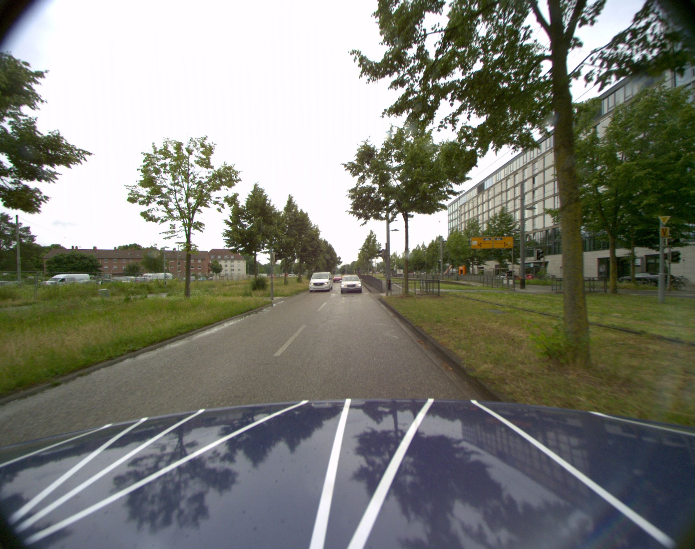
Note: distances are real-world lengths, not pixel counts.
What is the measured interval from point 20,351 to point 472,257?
179 feet

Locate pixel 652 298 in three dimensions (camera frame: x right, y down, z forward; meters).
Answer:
(15.30, 1.06, 12.31)

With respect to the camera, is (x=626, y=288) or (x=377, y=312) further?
(x=626, y=288)

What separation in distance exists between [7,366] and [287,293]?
15.1m

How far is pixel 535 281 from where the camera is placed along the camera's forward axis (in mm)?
33118

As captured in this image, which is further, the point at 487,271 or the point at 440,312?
the point at 487,271

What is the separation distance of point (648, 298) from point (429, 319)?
12.9 meters

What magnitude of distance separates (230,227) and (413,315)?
20.3m

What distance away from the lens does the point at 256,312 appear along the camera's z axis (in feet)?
37.9

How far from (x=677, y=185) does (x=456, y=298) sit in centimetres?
1003

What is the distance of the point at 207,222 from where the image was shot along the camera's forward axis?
15446mm

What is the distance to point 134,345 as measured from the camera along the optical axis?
5.76 metres

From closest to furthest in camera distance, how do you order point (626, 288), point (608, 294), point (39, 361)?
point (39, 361), point (608, 294), point (626, 288)

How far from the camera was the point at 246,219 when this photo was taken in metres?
21.9

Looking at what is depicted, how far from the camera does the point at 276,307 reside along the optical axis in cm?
1329

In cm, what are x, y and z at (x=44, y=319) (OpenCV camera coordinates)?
(-1148, 160, 919)

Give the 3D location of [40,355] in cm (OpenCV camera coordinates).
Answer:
(-608, 155, 481)

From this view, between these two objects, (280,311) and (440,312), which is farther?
(280,311)

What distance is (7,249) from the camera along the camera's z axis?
55.2m

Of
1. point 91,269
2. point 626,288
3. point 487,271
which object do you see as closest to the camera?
point 626,288

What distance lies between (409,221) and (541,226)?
165ft

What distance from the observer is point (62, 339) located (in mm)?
6048

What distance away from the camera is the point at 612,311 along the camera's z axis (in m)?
8.98
